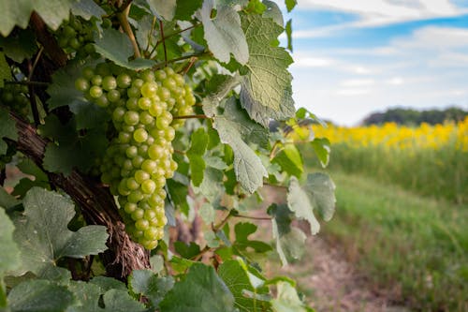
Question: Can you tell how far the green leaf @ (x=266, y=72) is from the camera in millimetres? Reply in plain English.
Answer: It's about 740 millimeters away.

